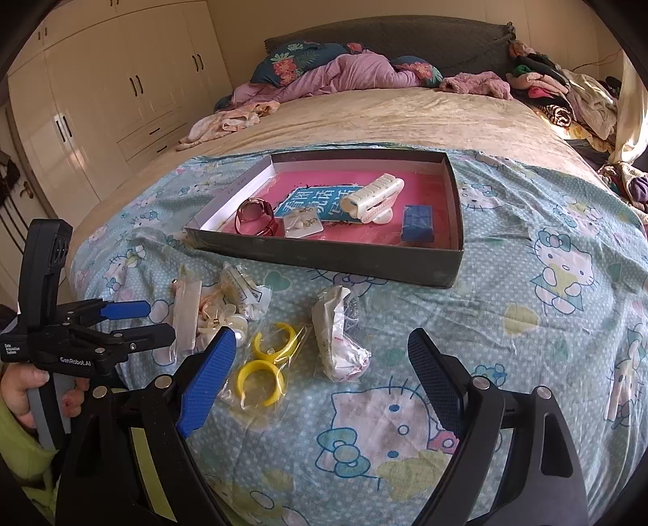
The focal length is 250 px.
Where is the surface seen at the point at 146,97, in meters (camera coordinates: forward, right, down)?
(1.429, -1.597, -1.532)

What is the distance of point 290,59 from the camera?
1068mm

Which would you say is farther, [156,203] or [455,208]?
[156,203]

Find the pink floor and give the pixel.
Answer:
(331, 235)

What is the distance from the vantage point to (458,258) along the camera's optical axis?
169 mm

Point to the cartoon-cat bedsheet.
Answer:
[547, 324]

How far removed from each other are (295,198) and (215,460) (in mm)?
323

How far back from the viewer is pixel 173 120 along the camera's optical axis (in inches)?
71.25

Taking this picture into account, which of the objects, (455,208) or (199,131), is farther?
(199,131)

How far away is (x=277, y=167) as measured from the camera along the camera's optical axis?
422 mm

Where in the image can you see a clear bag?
(263,368)

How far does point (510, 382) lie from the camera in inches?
4.88

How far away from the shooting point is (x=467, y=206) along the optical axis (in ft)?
0.866

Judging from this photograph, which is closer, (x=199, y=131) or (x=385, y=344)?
(x=385, y=344)

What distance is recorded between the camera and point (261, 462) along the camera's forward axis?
129 mm

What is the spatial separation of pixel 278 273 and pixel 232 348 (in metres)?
0.134

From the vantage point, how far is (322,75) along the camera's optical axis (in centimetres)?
117.2

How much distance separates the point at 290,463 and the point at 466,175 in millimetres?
411

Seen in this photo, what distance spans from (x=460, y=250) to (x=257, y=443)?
0.685 ft

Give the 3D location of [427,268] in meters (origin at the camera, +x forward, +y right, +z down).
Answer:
(0.188, 0.085, 0.003)
